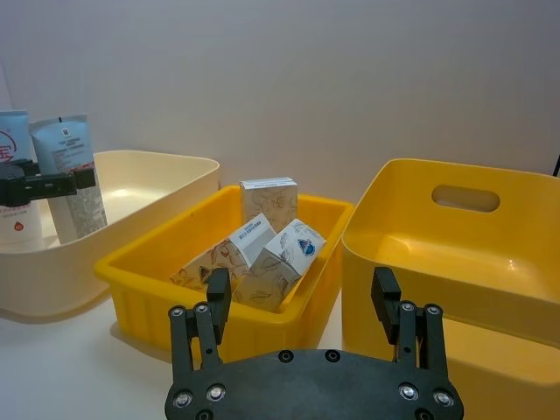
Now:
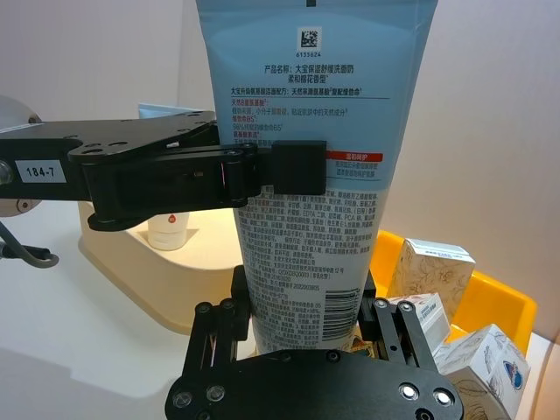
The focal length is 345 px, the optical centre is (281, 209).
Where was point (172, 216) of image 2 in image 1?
[19, 223]
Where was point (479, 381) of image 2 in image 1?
[274, 255]
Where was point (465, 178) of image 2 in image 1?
[291, 123]
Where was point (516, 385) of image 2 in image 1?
[308, 253]
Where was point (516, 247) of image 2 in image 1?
[342, 169]
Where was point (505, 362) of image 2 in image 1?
[299, 240]
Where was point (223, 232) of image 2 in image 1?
hidden
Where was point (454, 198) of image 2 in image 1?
[288, 143]
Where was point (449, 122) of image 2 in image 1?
[264, 78]
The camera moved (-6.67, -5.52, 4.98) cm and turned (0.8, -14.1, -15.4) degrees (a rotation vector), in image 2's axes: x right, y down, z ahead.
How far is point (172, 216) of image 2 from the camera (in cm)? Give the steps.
Match in image 1: (19, 223)
Lens distortion: small
Corrected for the turn = (19, 223) rotated by (-0.8, 14.1, 15.4) degrees = (137, 175)
Disparity in y = 175 - 216 = -41 px
Pixels from centre = 175 - 209 = -34 px
Depth = (focal length * move down - pixels from centre * move ahead) / disparity = (345 * (-5.52) - (-34) * 4.98) / (-41) = (-1904.4 - (-169.32)) / (-41) = -1735.08 / (-41) = 42.3 cm
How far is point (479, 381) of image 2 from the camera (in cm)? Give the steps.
Match in image 1: (274, 255)
Lens distortion: small
Corrected for the turn = (274, 255) rotated by (-0.8, 14.1, 15.4) degrees = (346, 269)
Disparity in x = 346 - 479 = -133 px
Pixels from centre = 346 - 281 = 65 px
Depth = (focal length * move right - pixels from centre * move ahead) / disparity = (345 * (-6.67) - 65 * 4.98) / (-133) = (-2301.15 - 323.7) / (-133) = -2624.85 / (-133) = 19.7 cm
